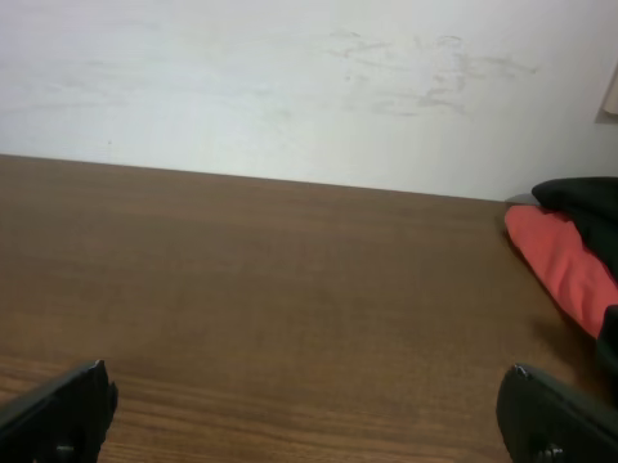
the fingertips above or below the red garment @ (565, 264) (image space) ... below
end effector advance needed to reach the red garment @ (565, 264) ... 31 centimetres
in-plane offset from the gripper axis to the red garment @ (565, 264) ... right: 27 centimetres, down: 14 centimetres
